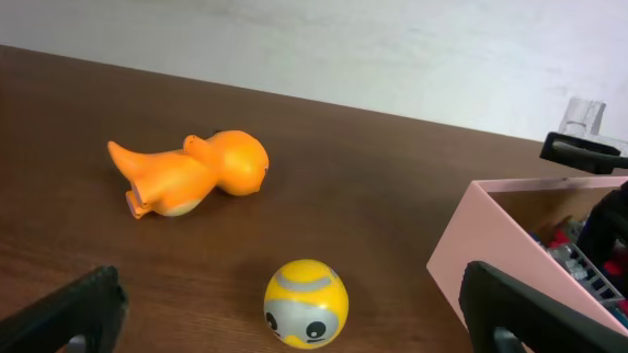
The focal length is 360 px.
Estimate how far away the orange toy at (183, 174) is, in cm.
33.2
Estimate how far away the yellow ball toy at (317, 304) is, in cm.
24.7
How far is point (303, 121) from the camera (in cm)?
55.1
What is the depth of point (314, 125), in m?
0.55
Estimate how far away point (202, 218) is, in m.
0.34
